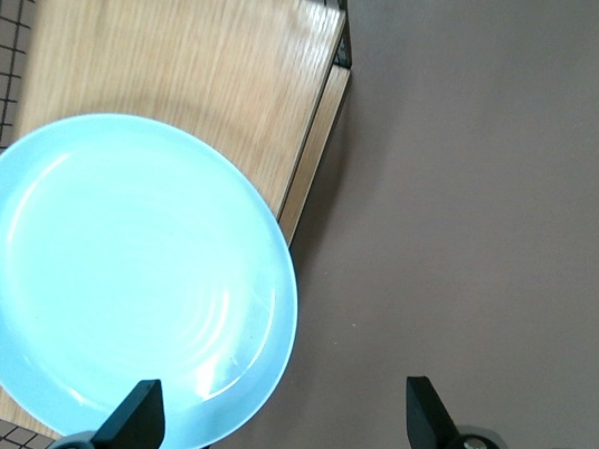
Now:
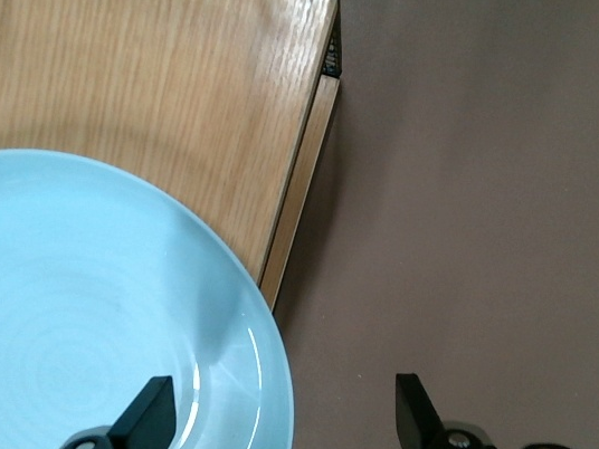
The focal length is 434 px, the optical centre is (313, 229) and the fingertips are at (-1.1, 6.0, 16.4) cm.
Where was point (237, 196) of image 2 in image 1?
[264, 156]
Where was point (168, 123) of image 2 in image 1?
[216, 100]
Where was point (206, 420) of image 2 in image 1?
[232, 324]
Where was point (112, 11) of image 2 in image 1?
[179, 16]
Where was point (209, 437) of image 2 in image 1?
[233, 337]
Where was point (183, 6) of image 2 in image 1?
[232, 14]
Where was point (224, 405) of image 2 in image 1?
[245, 314]
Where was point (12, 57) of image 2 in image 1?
[105, 46]
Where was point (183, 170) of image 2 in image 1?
[225, 135]
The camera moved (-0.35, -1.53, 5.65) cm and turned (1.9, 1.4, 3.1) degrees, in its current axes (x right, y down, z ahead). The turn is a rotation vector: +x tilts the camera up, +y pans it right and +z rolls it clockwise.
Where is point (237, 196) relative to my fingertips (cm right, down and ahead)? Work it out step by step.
Match in image 1: (264, 156)
Lens distortion: small
Without the rotation = (264, 156) rotated by (-1.9, -1.4, -3.1) degrees = (250, 174)
Disparity in y = 174 − 196 = -22 px
Pixels from centre = 174 − 229 = -55 px
Depth = (focal length × move down − pixels from centre × move ahead) ÷ disparity = (434 × (-1.53) − (-55) × 5.65) ÷ (-22) = (-664.02 − (-310.75)) ÷ (-22) = -353.27 ÷ (-22) = 16.1 cm
Right of the camera = (x − centre x) × depth ÷ focal length = (237 − 313) × 16.1 ÷ 434 = -2.8 cm
Down from the camera = (y − centre y) × depth ÷ focal length = (196 − 229) × 16.1 ÷ 434 = -1.2 cm
Offset = (right, down, depth) − fingertips = (-2.8, -1.2, 16.1) − (-1.1, 6.0, 16.4) = (-1.7, -7.2, -0.3) cm
Would the fingertips close on that exact spot? no
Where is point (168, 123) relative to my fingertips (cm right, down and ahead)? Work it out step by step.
Match in image 1: (216, 100)
Lens distortion: small
Without the rotation = (216, 100) rotated by (-1.9, -1.4, -3.1) degrees = (199, 120)
Disparity in x = 199 − 168 = 31 px
Pixels from centre = 199 − 313 = -114 px
Depth = (focal length × move right − pixels from centre × move ahead) ÷ disparity = (434 × (-0.35) − (-114) × 5.65) ÷ 31 = (-151.9 − (-644.1)) ÷ 31 = 492.2 ÷ 31 = 15.9 cm
Right of the camera = (x − centre x) × depth ÷ focal length = (168 − 313) × 15.9 ÷ 434 = -5.3 cm
Down from the camera = (y − centre y) × depth ÷ focal length = (123 − 229) × 15.9 ÷ 434 = -3.9 cm
Offset = (right, down, depth) − fingertips = (-5.3, -3.9, 15.9) − (-1.1, 6.0, 16.4) = (-4.2, -9.9, -0.5) cm
Would the fingertips close on that exact spot? no
